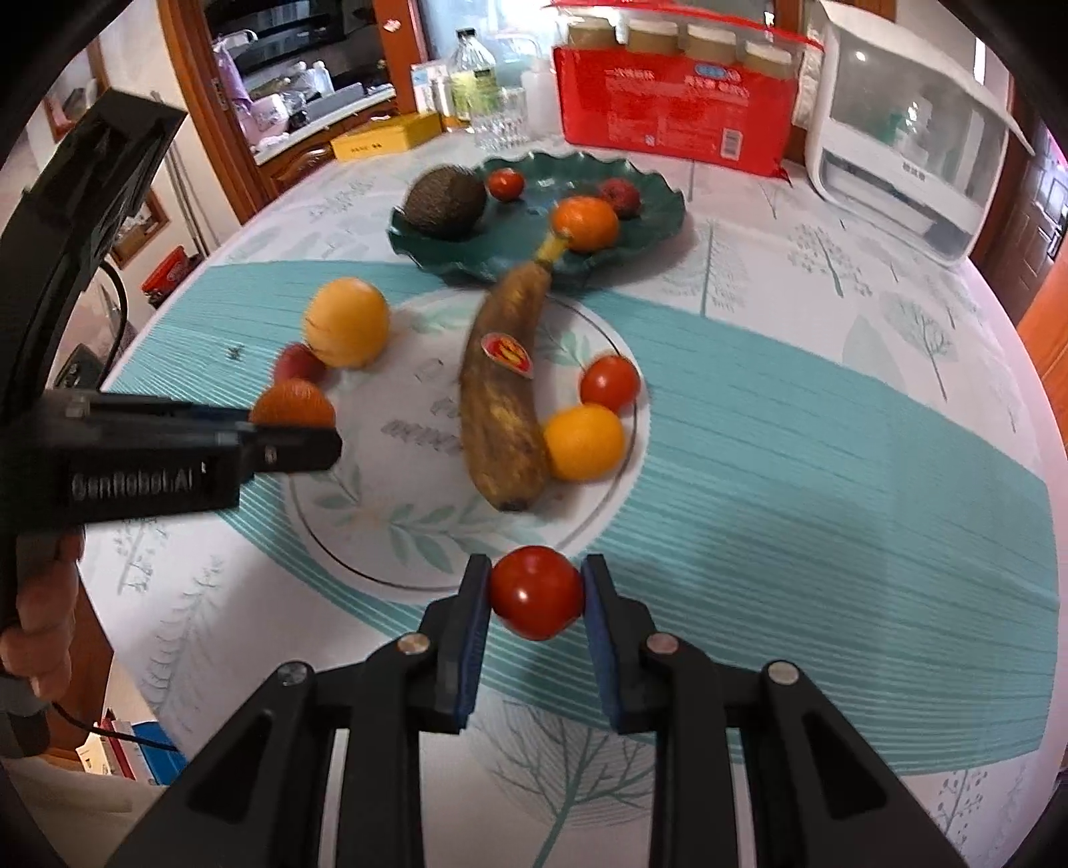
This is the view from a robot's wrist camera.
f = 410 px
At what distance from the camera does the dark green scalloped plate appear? 0.284 m
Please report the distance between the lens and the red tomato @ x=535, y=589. 0.105 m
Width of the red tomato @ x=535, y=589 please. 0.025 m
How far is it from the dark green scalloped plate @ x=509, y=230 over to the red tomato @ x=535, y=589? 0.279 m
